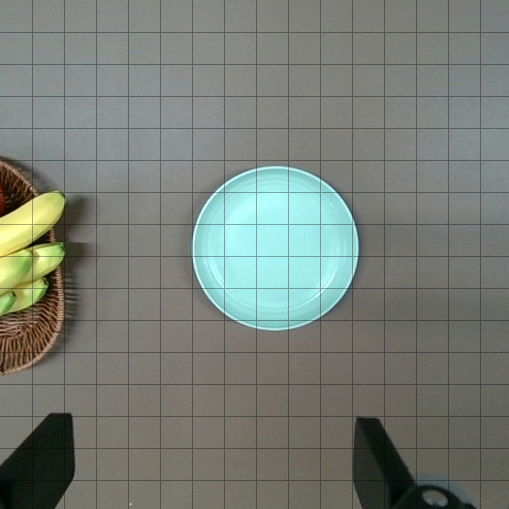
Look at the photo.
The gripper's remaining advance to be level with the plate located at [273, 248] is 433 millimeters.
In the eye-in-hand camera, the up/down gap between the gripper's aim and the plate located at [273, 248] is 44 millimeters up.
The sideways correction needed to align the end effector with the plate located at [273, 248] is 45 millimeters right.
